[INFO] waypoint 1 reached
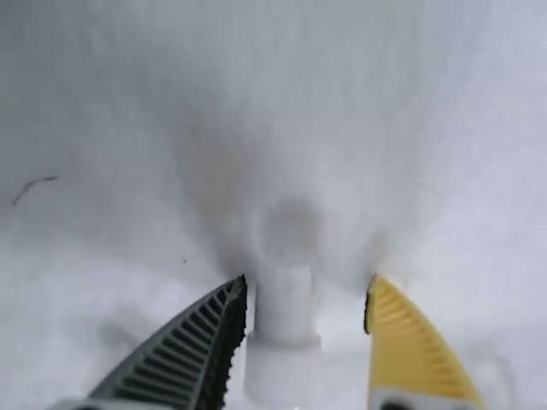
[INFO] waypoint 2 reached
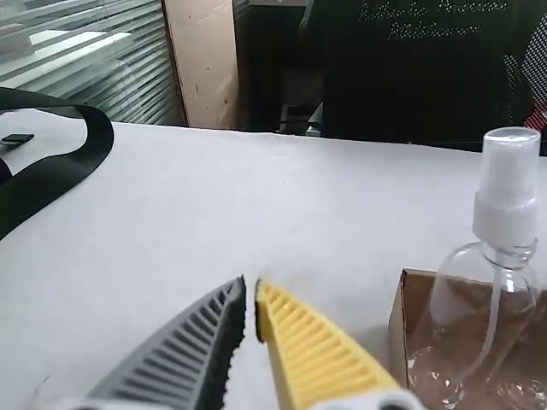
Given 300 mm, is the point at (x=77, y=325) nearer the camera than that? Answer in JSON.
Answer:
{"answer": true}
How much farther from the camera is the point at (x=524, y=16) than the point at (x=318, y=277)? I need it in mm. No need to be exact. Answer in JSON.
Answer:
{"answer_mm": 140}
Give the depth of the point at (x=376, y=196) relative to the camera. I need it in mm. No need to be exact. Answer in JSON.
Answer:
{"answer_mm": 340}
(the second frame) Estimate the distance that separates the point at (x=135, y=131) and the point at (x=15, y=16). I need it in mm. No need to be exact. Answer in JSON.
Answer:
{"answer_mm": 358}
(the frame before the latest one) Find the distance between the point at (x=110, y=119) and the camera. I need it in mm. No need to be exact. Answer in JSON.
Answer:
{"answer_mm": 105}
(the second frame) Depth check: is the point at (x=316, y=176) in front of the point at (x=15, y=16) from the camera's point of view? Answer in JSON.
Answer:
{"answer": true}
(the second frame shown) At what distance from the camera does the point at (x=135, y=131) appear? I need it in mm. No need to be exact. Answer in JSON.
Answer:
{"answer_mm": 403}
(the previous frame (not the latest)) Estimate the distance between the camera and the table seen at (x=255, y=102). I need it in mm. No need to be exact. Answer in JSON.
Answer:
{"answer_mm": 104}
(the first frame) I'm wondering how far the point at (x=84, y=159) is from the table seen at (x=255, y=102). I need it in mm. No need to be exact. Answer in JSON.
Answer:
{"answer_mm": 51}
